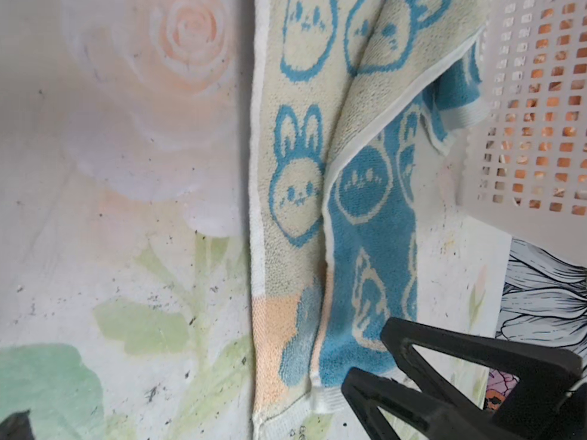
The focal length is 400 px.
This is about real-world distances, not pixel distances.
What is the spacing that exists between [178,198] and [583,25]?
32.2 centimetres

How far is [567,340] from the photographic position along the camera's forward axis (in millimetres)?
654

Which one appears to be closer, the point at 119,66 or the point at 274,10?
the point at 119,66

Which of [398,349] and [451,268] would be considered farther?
[451,268]

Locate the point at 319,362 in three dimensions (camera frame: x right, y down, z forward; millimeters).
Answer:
(12, 76, 239)

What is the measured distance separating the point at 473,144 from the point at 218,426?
31.5 centimetres

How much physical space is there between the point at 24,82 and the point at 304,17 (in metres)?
0.13

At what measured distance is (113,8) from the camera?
0.12m

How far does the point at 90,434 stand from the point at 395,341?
0.15 m

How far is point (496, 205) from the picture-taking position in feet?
1.21

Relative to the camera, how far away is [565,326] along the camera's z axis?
2.142 ft

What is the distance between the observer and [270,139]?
0.600ft

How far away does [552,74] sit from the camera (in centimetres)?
33.5

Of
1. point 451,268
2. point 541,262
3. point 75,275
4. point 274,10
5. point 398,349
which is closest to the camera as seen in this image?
point 75,275

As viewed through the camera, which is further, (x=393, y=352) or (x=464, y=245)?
(x=464, y=245)

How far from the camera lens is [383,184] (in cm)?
25.4

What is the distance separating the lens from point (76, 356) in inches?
5.03

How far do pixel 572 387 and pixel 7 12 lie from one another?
0.26 m

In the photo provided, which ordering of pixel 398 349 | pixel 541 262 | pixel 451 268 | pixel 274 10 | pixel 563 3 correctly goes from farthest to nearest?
pixel 541 262, pixel 451 268, pixel 563 3, pixel 398 349, pixel 274 10

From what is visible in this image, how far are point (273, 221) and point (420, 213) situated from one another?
0.18 metres

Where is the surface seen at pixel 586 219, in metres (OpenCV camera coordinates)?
(0.201, -0.001, 0.318)

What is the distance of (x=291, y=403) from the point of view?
0.774 ft

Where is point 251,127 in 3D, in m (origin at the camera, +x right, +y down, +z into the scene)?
(-0.020, -0.038, 0.174)
